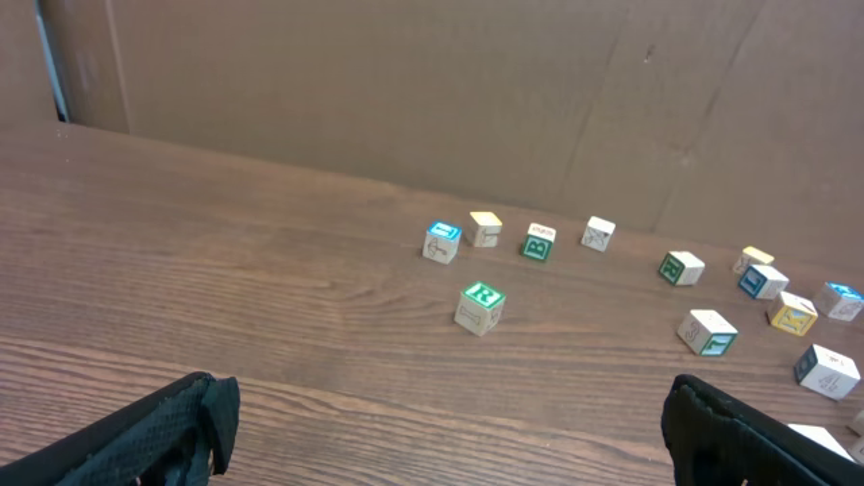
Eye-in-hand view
Turn the image upside down: which of the blue-lettered cube @ (442, 234) or the pale cube @ (826, 371) would now appear higher?
1) the pale cube
2) the blue-lettered cube
1
If this photo were rotated a full 360 degrees, would the blue-lettered cube @ (442, 234) end up to the left or right of the blue-edged cube @ (706, 331)?
1) right
2) left
2
If someone meant to list the blue-lettered cube @ (442, 234) and the blue-edged cube @ (706, 331) from left to right but mistakenly went right to left, which would they name first, the blue-lettered cube @ (442, 234) or the blue-edged cube @ (706, 331)?
1) the blue-lettered cube
2) the blue-edged cube
2
If a left-to-right scan line sweeps across the photo, does it pass the gripper before or after the pale cube @ (826, 371)?
1) before
2) after
1
Relative to the pale cube @ (826, 371), is the camera's pointing error a leftward one?
1) yes
2) no
1
If you slide a card upward over the picture from the bottom, which of the blue-lettered cube @ (442, 234) or the blue-edged cube @ (706, 331) disappears sooner?
1) the blue-lettered cube
2) the blue-edged cube
2
